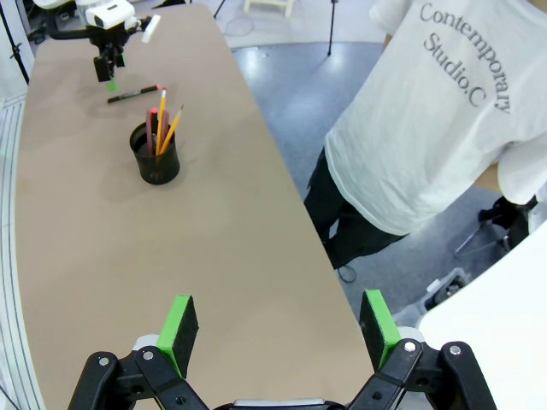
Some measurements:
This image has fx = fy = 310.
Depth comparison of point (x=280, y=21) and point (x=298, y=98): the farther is point (x=280, y=21).
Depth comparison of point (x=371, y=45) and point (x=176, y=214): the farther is point (x=371, y=45).
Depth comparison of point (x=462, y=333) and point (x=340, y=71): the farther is point (x=340, y=71).
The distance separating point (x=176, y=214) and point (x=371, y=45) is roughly 2.7 metres.
